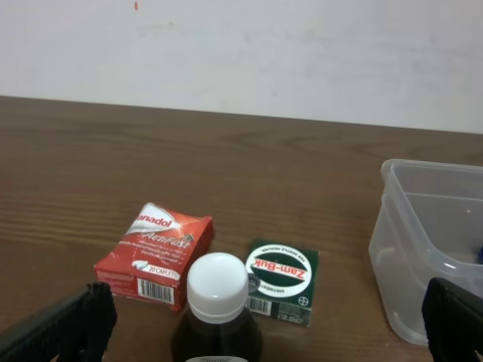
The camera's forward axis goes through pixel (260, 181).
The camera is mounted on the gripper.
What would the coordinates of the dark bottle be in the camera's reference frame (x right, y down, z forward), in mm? [-22, 78, 164]
